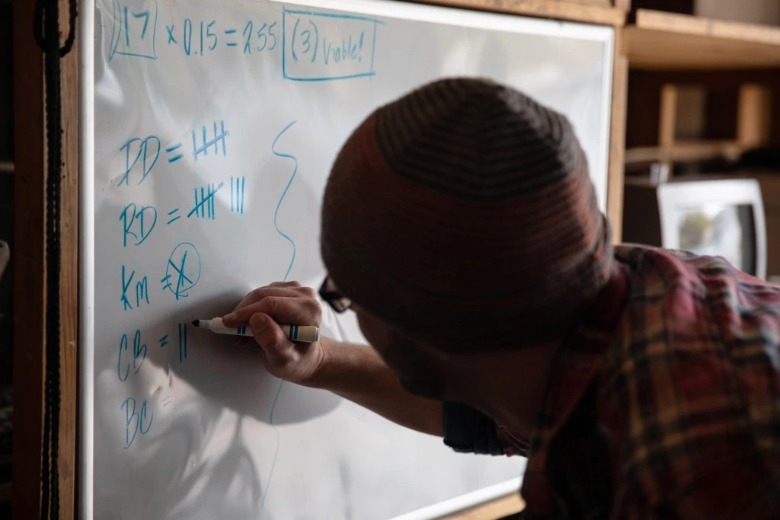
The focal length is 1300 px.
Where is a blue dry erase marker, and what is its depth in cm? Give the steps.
Position in the image: (245, 330)
Endpoints: (193, 324), (318, 335)
Size in pixels = √((318 - 193)² + (335 - 324)²) = 125 px
Physical size ≈ 11.8 cm
Depth = focal length · physical size / size in pixels = 1300 · 11.8 / 125 = 122.7 cm
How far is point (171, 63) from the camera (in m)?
1.200
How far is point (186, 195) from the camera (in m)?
1.223
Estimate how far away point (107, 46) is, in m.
1.154
